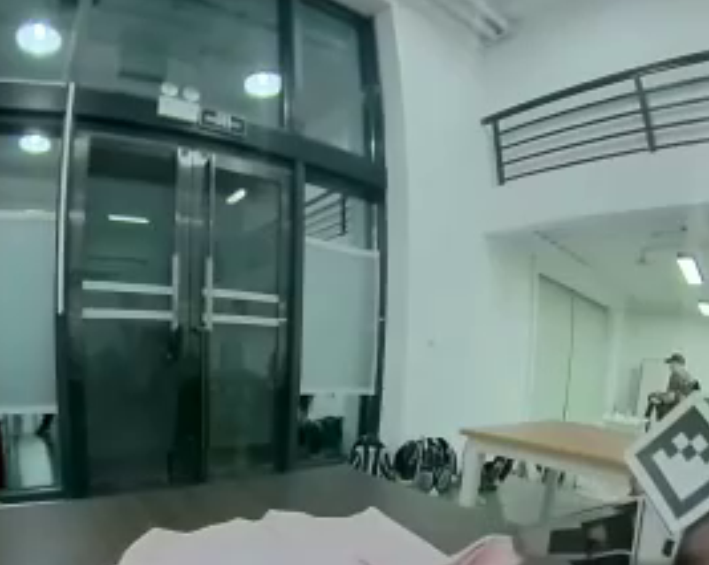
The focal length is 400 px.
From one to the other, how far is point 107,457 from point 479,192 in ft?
13.33

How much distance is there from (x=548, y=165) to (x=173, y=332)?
3.73 m

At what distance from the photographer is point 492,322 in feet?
13.83

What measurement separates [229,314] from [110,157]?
1297 millimetres

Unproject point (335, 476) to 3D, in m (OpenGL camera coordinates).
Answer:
(-0.022, -0.365, -0.717)

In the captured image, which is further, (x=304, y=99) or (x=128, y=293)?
(x=304, y=99)

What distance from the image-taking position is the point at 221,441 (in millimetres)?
2497

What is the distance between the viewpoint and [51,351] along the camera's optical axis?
191.9 centimetres

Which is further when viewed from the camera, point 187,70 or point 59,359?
point 187,70

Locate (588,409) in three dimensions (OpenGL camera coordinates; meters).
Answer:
(3.850, -1.769, -6.249)

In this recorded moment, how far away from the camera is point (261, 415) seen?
274.0 cm

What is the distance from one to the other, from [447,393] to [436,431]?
34.9 cm

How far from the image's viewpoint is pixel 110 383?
81.80 inches

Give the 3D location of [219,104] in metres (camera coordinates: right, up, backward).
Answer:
(-0.926, 1.381, -2.994)

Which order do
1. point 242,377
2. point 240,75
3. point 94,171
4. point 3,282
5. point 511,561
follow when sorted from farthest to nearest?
point 240,75
point 242,377
point 94,171
point 3,282
point 511,561

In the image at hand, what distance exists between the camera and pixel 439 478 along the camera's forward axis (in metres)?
2.92

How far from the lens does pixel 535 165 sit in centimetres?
417.5

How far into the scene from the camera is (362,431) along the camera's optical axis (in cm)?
347.9

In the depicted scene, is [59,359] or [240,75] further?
[240,75]

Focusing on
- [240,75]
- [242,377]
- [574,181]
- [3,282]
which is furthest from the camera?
[574,181]

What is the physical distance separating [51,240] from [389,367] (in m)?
2.72

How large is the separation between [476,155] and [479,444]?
355.2 centimetres

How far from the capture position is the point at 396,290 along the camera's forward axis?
139.37 inches
